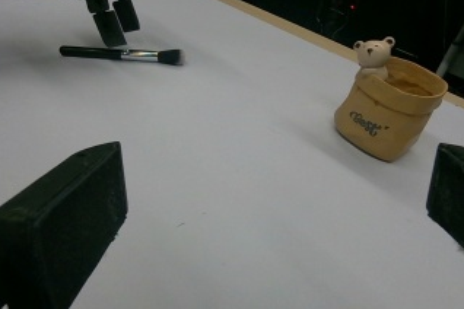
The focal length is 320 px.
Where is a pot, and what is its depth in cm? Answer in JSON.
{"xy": [390, 108], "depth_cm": 27.7}
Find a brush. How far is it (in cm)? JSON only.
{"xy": [121, 53], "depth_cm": 39.5}
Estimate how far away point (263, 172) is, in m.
0.276
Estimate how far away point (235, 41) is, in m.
0.498
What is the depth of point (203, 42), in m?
0.475
